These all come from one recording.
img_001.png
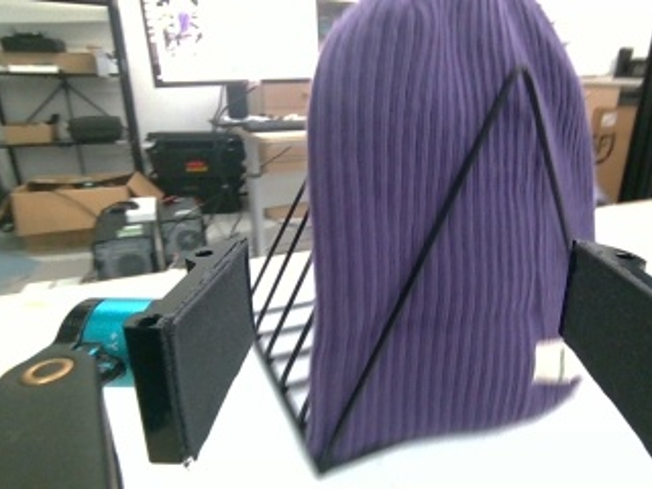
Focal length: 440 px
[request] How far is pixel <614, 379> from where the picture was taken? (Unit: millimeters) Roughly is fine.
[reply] The camera is 81 mm from pixel <614, 379>.
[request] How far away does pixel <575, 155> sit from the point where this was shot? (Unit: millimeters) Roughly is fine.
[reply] Roughly 225 mm.
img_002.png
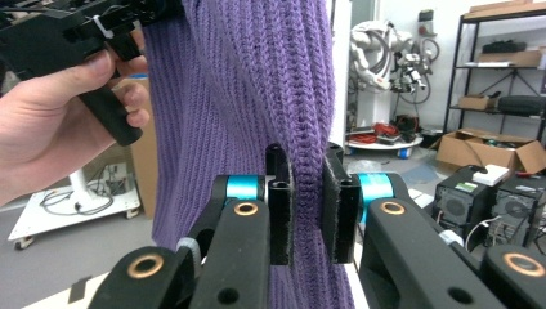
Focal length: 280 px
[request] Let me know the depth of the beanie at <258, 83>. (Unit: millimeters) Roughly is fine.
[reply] I'd estimate 96 mm.
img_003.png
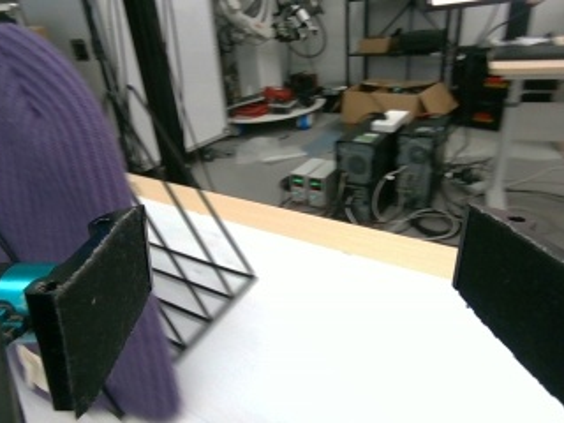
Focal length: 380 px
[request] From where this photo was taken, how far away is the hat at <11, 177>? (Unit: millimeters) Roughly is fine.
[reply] Close to 200 mm.
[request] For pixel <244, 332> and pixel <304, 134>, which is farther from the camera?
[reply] My answer is pixel <304, 134>.
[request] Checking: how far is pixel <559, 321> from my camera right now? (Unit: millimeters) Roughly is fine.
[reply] Looks like 73 mm.
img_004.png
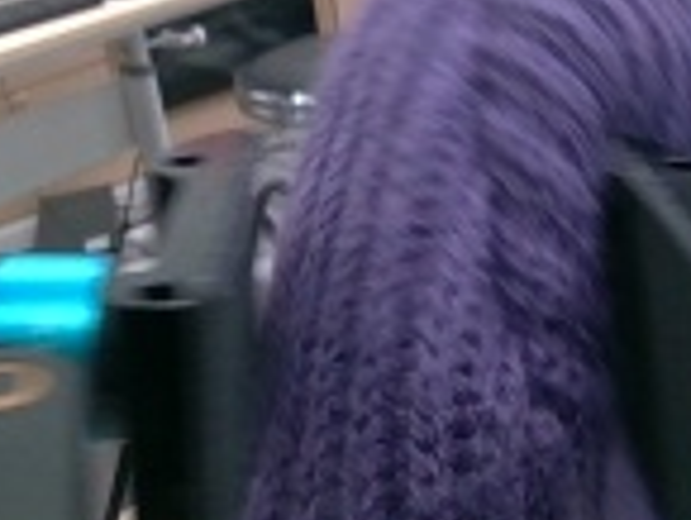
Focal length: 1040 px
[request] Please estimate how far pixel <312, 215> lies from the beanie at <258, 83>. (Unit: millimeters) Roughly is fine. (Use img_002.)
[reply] I get 50 mm.
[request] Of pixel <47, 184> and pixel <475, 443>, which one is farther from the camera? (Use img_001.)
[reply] pixel <47, 184>
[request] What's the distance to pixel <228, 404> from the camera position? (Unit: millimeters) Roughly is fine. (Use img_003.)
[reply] 249 mm.
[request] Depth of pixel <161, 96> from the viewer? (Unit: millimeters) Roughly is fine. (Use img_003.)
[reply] Roughly 1307 mm.
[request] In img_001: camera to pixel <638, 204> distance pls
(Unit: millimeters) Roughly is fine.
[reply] Estimated at 689 mm.
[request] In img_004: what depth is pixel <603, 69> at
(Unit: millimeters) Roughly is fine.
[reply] I'd estimate 134 mm.
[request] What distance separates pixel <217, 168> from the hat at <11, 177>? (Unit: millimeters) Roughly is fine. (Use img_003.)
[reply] I'd say 2157 mm.
